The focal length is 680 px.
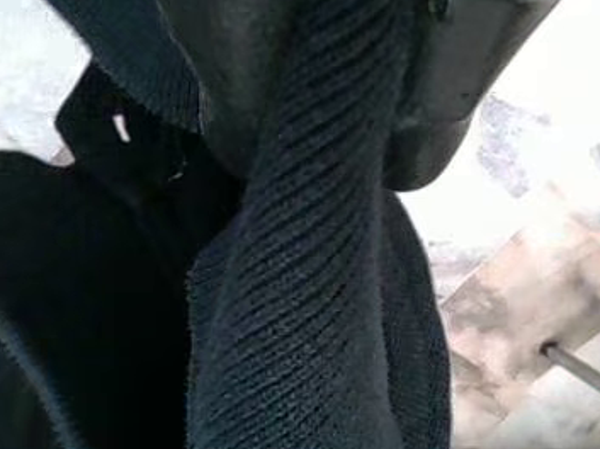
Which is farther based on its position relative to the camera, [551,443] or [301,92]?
[551,443]

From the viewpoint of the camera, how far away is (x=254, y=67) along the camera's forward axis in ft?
0.21

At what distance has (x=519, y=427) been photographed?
55.06 inches

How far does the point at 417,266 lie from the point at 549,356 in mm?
1183

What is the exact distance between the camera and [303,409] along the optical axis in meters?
0.06

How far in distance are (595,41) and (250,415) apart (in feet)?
2.84

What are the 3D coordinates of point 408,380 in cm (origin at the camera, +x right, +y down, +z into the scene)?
(1.7, 2.4, 10.5)

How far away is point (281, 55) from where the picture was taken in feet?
0.20

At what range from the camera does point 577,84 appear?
0.85 metres

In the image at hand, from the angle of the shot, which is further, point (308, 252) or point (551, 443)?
point (551, 443)

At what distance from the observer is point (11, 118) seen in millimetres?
874

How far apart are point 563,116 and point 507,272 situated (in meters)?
0.30

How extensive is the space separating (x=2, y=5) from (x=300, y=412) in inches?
32.92

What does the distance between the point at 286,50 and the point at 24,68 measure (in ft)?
2.81

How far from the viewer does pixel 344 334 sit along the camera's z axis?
0.06 m

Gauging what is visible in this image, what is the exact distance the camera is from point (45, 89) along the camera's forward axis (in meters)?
0.85

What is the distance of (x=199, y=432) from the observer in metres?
0.06

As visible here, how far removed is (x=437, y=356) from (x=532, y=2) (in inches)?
2.55

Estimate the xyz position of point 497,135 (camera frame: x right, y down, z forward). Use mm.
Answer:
(264, -119, 896)

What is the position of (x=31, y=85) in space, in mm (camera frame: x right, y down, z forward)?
(-332, -171, 844)

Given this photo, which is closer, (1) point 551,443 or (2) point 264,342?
(2) point 264,342
